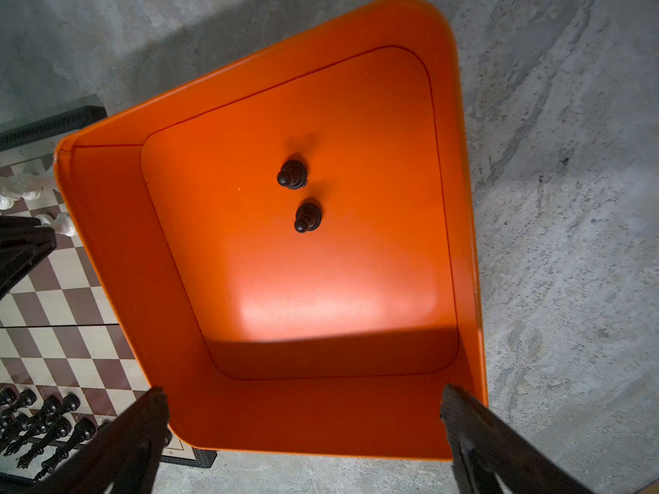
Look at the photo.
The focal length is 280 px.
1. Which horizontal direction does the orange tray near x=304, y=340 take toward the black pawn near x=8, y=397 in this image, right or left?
left
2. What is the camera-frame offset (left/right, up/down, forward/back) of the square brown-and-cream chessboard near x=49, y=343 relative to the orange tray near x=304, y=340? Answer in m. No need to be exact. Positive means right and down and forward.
(-0.23, 0.02, 0.05)
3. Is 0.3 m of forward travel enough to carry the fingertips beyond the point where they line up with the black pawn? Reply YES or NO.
YES
